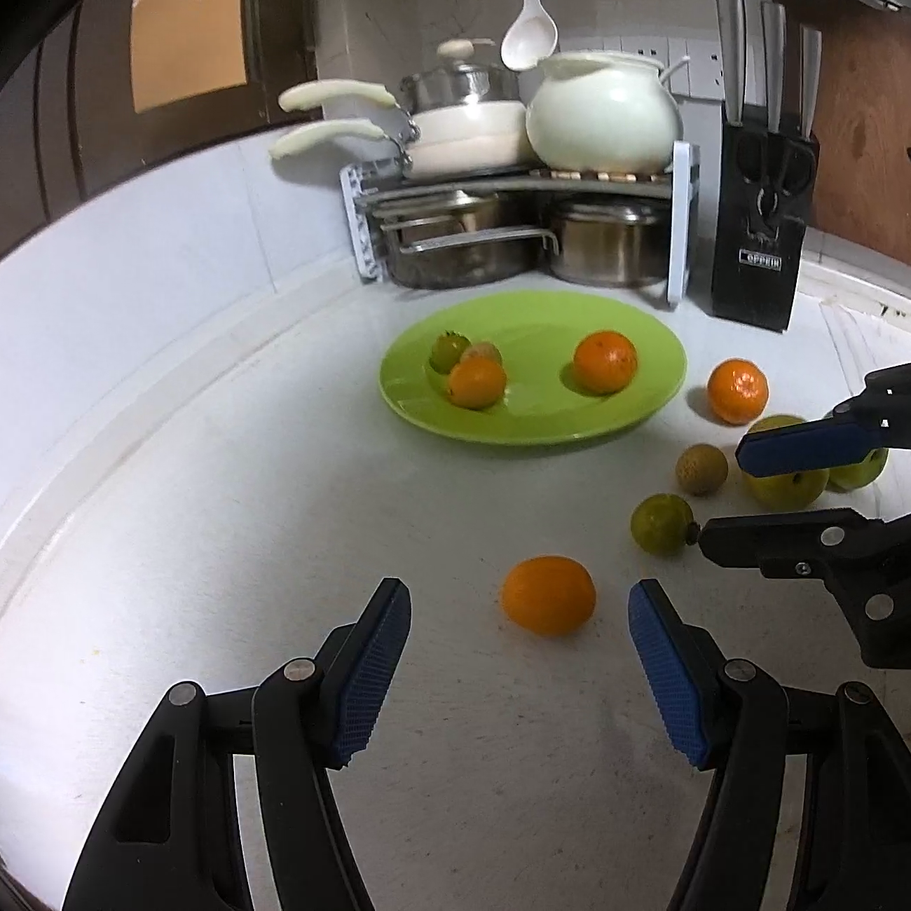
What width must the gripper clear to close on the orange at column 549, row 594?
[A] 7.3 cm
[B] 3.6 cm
B
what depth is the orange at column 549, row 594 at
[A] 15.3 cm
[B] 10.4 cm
A
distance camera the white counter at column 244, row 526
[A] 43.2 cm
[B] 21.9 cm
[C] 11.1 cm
B
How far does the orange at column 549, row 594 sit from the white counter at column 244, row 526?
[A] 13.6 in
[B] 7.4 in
B
